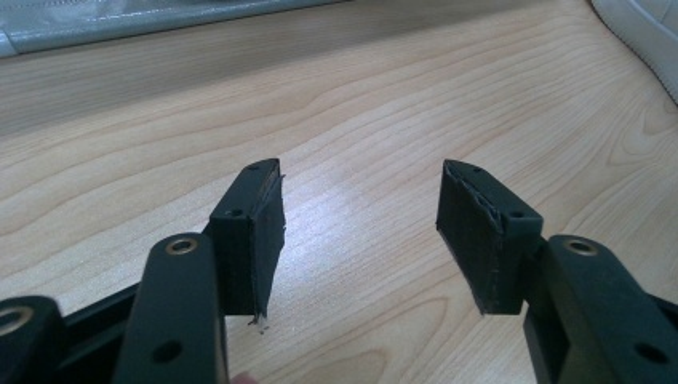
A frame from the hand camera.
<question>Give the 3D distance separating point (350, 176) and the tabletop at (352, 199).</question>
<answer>~1.3 centimetres</answer>
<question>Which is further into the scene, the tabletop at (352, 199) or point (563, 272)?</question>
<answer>the tabletop at (352, 199)</answer>
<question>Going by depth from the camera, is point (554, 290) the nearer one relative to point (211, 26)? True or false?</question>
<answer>true</answer>
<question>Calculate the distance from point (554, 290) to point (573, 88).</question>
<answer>~28.4 centimetres</answer>
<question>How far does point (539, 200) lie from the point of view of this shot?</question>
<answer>~20.7 centimetres</answer>
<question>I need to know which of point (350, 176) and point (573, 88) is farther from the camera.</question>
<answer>point (573, 88)</answer>
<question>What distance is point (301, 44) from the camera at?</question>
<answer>~21.7 centimetres</answer>
